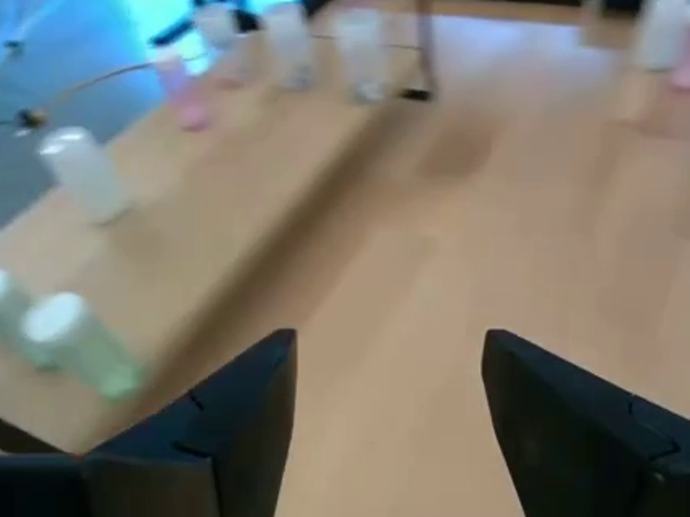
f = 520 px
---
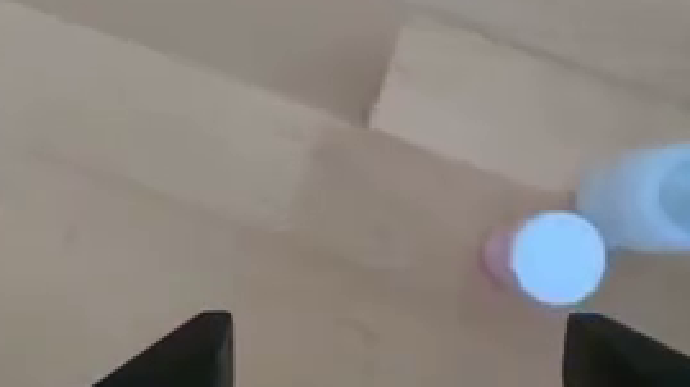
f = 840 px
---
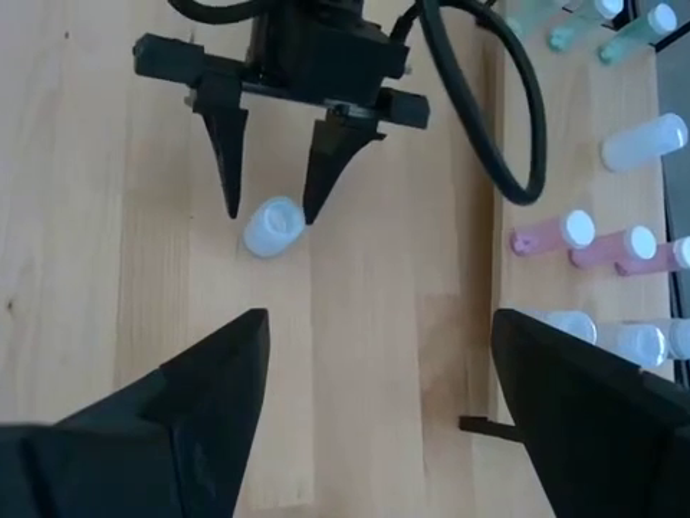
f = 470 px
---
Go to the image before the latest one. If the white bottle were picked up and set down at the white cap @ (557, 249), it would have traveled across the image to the left.
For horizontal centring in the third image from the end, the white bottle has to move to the right.
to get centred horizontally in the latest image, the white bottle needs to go left.
